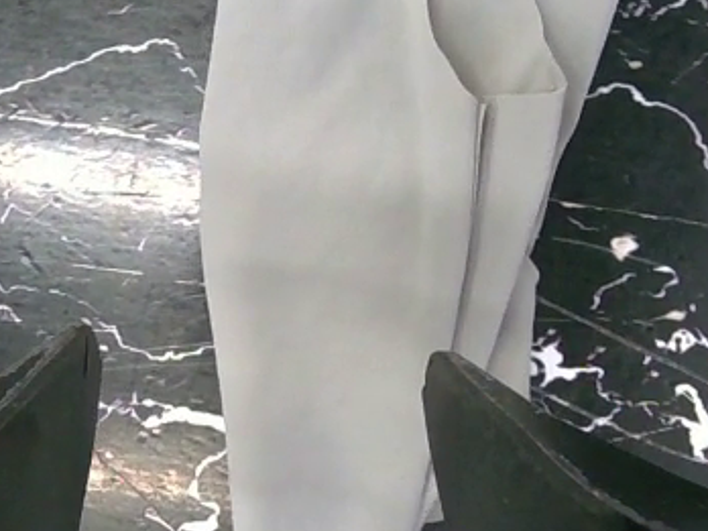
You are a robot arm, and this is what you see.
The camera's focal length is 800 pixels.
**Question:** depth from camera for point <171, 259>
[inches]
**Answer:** 8.5 inches

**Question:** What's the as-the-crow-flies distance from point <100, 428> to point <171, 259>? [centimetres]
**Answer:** 5.4 centimetres

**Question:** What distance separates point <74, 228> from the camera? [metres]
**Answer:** 0.213 metres

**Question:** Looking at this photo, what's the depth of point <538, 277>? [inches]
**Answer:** 8.5 inches

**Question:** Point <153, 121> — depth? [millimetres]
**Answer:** 210 millimetres

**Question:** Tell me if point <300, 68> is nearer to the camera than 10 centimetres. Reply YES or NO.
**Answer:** NO

